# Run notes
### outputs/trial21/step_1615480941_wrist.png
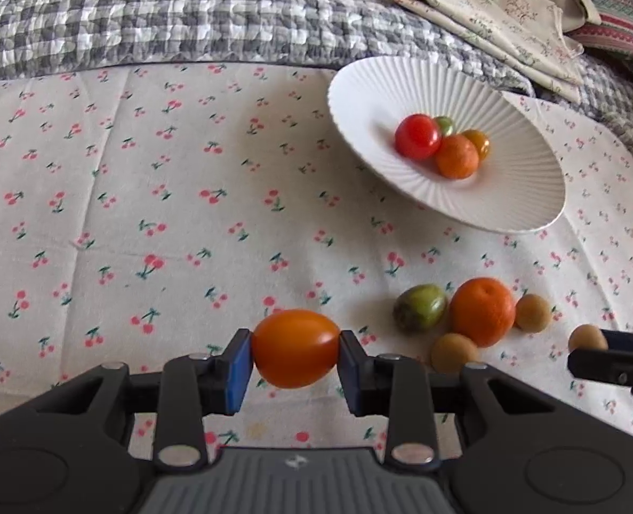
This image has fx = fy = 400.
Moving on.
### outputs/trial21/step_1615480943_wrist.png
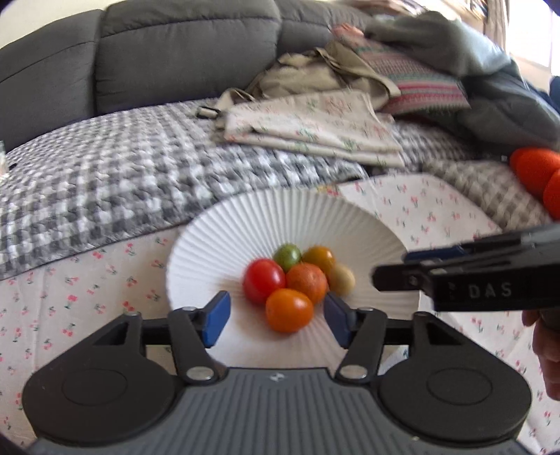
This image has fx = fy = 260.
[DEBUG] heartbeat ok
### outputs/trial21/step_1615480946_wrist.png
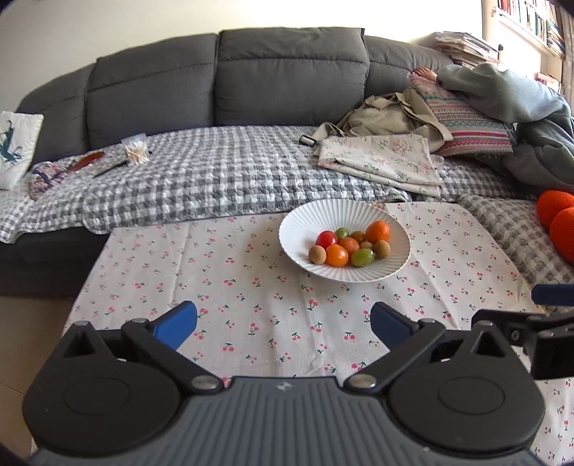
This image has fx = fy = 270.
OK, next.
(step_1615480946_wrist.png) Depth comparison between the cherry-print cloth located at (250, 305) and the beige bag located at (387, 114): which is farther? I think the beige bag.
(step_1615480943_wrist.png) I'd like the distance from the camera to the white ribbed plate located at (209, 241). Depth: 241 millimeters.
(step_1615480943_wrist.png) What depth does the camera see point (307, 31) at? The depth is 700 millimeters.
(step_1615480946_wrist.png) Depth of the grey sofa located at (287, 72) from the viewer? About 846 millimeters.
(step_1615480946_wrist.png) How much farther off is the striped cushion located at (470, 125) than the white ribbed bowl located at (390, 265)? 228 millimeters, approximately.
